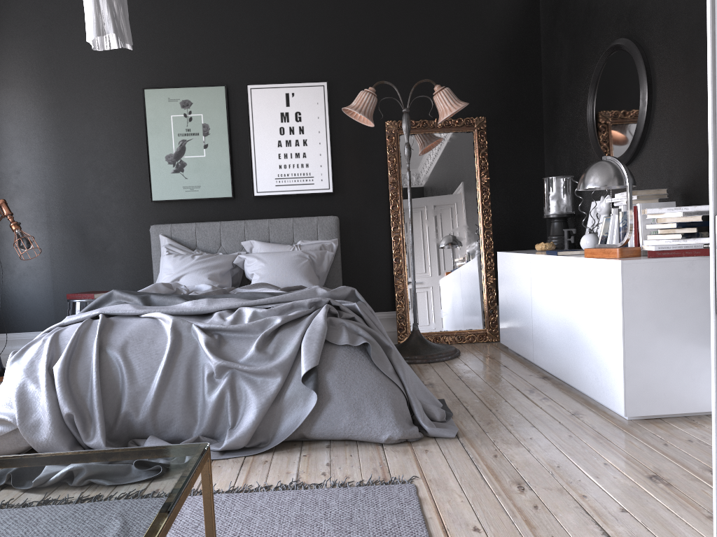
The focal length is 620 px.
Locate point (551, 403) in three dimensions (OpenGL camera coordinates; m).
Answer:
(1.18, -0.75, -3.80)

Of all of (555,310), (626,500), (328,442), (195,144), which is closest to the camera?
(626,500)

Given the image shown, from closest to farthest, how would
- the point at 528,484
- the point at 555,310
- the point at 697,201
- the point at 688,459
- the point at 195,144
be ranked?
the point at 528,484
the point at 688,459
the point at 697,201
the point at 555,310
the point at 195,144

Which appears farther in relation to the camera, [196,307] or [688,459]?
[196,307]

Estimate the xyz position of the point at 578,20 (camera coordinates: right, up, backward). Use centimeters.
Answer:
(184, 218, -519)

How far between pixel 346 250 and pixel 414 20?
2320 mm

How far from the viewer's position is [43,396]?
10.4 ft

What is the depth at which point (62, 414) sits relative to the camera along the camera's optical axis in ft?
10.2

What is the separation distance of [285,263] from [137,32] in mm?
2692

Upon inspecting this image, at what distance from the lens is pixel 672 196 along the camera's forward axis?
12.9ft

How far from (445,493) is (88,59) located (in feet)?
17.5

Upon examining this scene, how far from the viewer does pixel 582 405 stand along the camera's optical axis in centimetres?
372

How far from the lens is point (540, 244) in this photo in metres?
5.16

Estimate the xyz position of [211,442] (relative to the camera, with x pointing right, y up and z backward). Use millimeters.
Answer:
(-767, -841, -3231)

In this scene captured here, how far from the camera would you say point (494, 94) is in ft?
20.0

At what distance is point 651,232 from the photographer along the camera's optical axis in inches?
143

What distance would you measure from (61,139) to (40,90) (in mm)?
492

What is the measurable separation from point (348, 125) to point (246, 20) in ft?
4.53

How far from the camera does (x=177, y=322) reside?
343cm

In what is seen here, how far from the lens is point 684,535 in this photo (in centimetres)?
212

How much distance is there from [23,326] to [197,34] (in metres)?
3.28

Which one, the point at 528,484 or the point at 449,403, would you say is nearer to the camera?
the point at 528,484

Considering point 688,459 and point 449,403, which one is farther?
point 449,403
